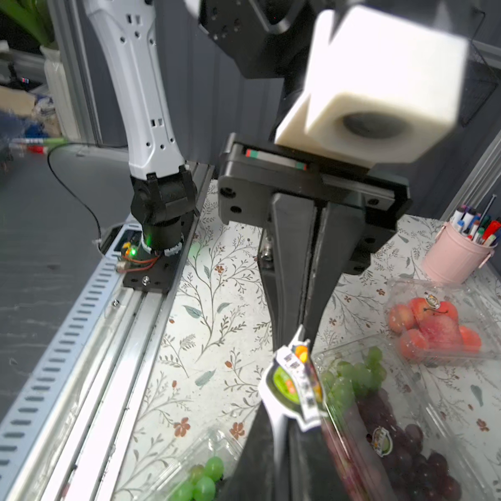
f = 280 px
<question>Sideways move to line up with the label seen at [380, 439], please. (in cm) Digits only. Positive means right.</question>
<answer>8.7</answer>
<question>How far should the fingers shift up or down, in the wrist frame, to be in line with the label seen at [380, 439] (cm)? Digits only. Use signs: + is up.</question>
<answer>-18.9</answer>
